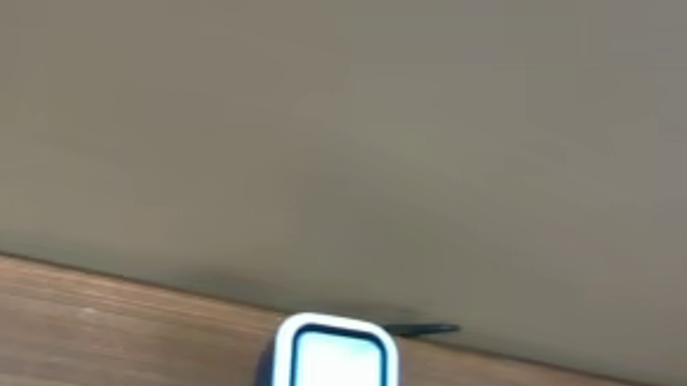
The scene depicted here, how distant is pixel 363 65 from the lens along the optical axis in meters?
0.48

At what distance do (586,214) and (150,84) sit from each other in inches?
12.75

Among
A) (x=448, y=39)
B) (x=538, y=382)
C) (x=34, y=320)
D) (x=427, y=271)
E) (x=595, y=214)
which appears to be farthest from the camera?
(x=538, y=382)

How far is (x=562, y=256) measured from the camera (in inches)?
24.66

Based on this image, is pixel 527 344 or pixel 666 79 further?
pixel 527 344

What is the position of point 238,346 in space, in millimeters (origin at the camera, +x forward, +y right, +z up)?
(609, -85, -124)

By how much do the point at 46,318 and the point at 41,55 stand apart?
0.689 feet

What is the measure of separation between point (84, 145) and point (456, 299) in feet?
1.08

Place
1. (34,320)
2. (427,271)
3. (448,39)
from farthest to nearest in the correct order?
(427,271)
(34,320)
(448,39)

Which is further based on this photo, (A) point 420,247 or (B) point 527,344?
(B) point 527,344

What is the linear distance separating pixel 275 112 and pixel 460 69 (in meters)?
0.12

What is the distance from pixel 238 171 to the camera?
544mm

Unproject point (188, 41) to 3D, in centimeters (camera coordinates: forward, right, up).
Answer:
(46.1, -9.4, 9.1)

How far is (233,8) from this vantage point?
0.45 meters

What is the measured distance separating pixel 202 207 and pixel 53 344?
153 mm

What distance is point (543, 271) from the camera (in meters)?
0.64

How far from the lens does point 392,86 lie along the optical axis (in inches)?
19.51

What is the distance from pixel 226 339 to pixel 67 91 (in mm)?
240

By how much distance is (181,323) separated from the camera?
601mm

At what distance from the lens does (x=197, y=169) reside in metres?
0.54

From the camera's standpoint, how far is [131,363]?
0.56 metres

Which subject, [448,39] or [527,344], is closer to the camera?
[448,39]

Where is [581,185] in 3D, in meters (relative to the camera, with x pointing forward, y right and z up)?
(0.570, 0.160, 0.003)
